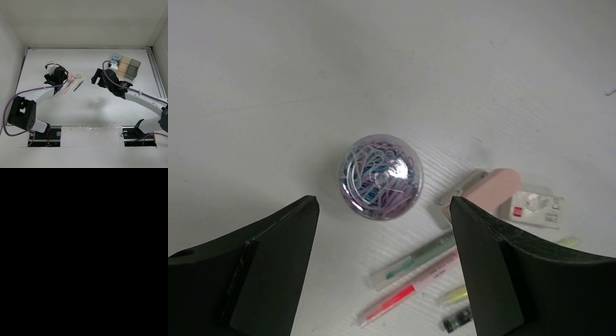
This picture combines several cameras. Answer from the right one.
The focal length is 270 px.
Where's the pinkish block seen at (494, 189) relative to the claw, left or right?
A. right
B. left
A
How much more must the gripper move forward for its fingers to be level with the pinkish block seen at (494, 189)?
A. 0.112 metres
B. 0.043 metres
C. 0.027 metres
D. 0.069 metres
B
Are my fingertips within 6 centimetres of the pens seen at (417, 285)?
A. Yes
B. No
B
